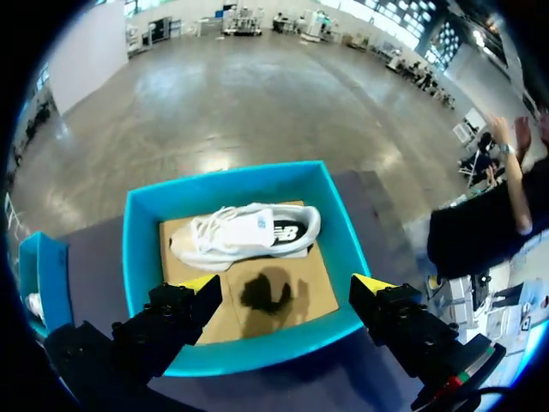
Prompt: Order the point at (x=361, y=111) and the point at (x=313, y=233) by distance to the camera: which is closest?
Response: The point at (x=313, y=233).

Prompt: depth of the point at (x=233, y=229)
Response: 27.8 cm.

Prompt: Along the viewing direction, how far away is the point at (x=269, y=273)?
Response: 35.5 cm.

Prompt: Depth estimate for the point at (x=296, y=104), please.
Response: 202.3 cm.

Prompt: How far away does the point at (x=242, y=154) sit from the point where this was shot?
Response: 148.3 cm.

